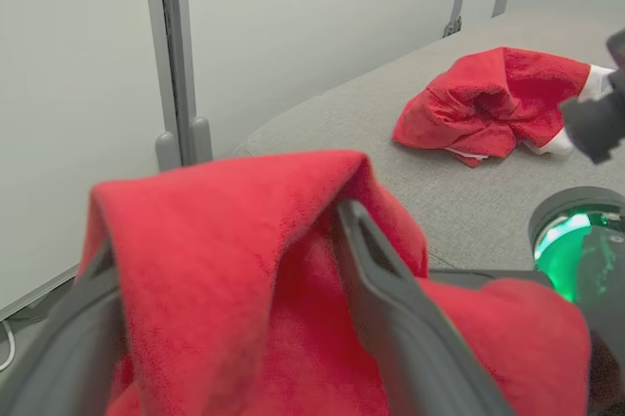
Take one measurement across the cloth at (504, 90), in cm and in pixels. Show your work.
Actual size ≈ 11.6 cm
Opposite edges: (487, 157), (515, 48)
Apparent size = √((515 - 487)² + (157 - 48)²) = 113 px
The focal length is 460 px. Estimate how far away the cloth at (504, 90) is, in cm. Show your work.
Depth = focal length × actual size / apparent size = 460 × 11.6 / 113 = 47.2 cm
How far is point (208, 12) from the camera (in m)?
0.77
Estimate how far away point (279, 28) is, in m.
0.92
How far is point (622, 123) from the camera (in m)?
0.10
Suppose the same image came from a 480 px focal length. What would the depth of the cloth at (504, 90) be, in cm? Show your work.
Depth = focal length × actual size / apparent size = 480 × 11.6 / 113 = 49.3 cm
